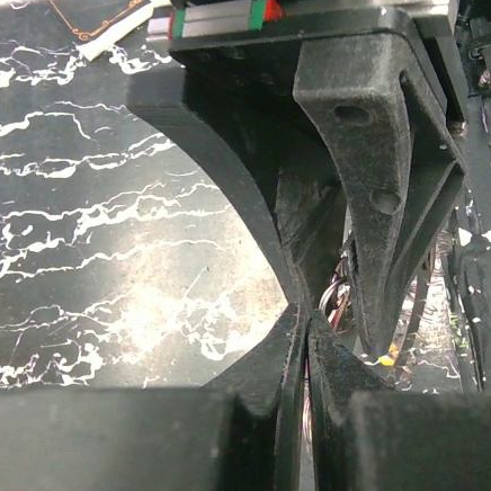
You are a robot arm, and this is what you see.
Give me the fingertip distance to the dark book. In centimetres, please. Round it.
about 44 cm
